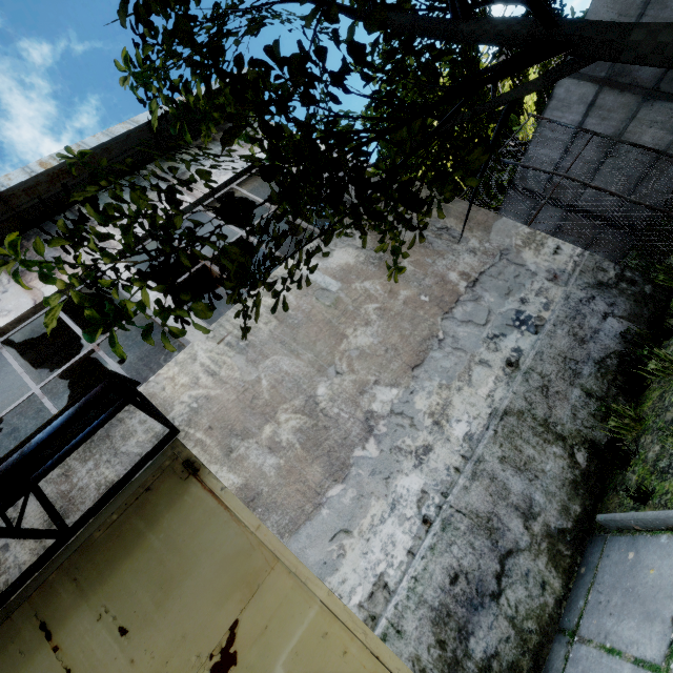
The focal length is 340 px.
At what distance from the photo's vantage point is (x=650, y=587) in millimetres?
2580

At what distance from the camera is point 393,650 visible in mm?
3170

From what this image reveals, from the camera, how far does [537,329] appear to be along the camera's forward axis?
4992mm

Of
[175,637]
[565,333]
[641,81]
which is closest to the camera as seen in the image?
[175,637]

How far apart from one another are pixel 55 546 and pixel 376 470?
11.8 feet

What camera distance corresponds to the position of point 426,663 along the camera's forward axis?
10.2 feet

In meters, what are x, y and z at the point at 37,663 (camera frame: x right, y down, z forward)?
(-2.82, 3.08, 3.17)

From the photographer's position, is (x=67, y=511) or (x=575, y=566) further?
(x=67, y=511)

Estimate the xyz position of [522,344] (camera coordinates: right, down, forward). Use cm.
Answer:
(269, 11, 487)

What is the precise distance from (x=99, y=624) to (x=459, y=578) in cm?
360

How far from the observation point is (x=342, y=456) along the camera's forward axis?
4109 mm

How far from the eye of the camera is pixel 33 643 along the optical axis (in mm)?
3246

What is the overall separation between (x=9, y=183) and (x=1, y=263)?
609cm

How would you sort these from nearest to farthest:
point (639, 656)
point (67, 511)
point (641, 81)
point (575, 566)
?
point (639, 656), point (575, 566), point (67, 511), point (641, 81)

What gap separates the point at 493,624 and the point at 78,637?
4.02 m

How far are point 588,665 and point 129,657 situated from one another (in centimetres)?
400

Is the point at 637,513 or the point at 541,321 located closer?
the point at 637,513

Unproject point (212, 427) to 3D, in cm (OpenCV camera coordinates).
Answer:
(-160, 118, 435)

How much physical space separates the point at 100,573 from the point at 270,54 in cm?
509

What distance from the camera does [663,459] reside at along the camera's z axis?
329 cm

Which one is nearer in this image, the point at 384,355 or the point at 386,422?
the point at 386,422

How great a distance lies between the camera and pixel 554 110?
834 cm

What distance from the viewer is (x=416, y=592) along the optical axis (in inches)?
134
